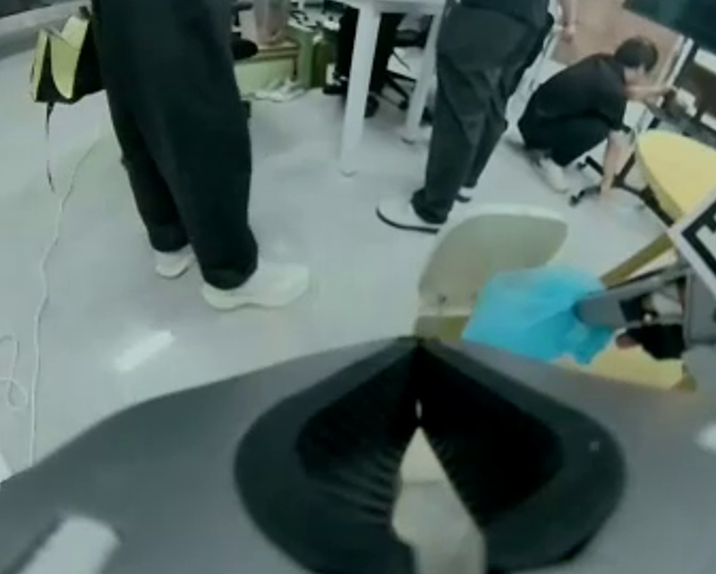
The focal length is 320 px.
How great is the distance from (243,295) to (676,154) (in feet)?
3.360

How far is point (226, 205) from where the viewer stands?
637 mm

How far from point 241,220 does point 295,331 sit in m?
0.346

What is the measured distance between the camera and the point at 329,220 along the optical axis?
1154mm

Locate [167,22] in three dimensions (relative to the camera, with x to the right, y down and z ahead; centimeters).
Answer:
(-30.7, -35.8, 34.4)

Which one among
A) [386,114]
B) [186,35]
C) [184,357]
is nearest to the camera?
[186,35]

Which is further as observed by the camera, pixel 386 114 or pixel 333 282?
pixel 386 114

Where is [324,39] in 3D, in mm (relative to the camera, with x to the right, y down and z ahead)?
(-275, -1559, 1677)

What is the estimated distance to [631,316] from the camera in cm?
21.3

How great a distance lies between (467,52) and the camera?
0.644 meters

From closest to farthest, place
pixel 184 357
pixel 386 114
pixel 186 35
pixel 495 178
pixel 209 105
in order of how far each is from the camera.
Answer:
pixel 186 35 < pixel 209 105 < pixel 184 357 < pixel 495 178 < pixel 386 114

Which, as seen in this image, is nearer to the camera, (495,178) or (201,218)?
(201,218)

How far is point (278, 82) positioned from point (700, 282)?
2051 mm

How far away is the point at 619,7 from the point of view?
1618 mm

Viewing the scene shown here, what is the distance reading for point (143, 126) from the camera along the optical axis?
19.43 inches

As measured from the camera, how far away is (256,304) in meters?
0.933

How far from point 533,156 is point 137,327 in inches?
81.02

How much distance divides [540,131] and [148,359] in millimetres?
2007

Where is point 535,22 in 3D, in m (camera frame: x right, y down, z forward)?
(0.462, -0.672, 0.563)

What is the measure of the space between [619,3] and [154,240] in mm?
3937

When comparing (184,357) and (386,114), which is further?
(386,114)

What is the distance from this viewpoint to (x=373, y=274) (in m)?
1.046

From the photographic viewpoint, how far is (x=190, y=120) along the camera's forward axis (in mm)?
475
